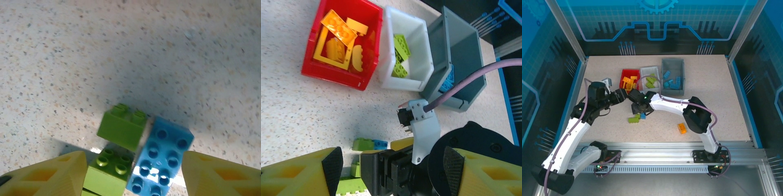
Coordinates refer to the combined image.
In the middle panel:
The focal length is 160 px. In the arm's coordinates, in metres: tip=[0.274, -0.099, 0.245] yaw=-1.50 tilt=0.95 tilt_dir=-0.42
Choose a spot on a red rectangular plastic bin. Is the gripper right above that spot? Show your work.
Red rectangular plastic bin: pixel (330, 73)
Going straight down, the gripper lands at: (321, 153)
Error right in the picture ≈ -0.011 m (measured parallel to the ground, though from here the point appears right of the landing spot)
Error up in the picture ≈ 0.137 m
Picture right, in the arm's axes = (cos(yaw), sin(yaw)) = (cos(-1.50), sin(-1.50)) = (0.071, -0.997)
Picture up, in the arm's axes = (-sin(yaw), cos(yaw)) = (0.997, 0.071)
Move = error right × picture right + error up × picture up = -0.011 × (0.071, -0.997) + 0.137 × (0.997, 0.071) = (0.136, 0.021) m
New position = tip + move = (0.274, -0.099) + (0.136, 0.021) = (0.410, -0.078) m
Length of the move = √(0.136² + 0.021²) = 0.138 m
Lined up (within 0.02 m)? 0.138 ≥ 0.02, so no
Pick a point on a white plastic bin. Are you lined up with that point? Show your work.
White plastic bin: pixel (404, 85)
Going straight down, the gripper lands at: (321, 153)
Error right in the picture ≈ 0.153 m
Error up in the picture ≈ 0.154 m
Picture right, in the arm's axes = (cos(yaw), sin(yaw)) = (cos(-1.50), sin(-1.50)) = (0.071, -0.997)
Picture up, in the arm's axes = (-sin(yaw), cos(yaw)) = (0.997, 0.071)
Move = error right × picture right + error up × picture up = 0.153 × (0.071, -0.997) + 0.154 × (0.997, 0.071) = (0.164, -0.142) m
New position = tip + move = (0.274, -0.099) + (0.164, -0.142) = (0.438, -0.241) m
Length of the move = √(0.164² + (-0.142)²) = 0.217 m
Lined up (within 0.02 m)? 0.217 ≥ 0.02, so no
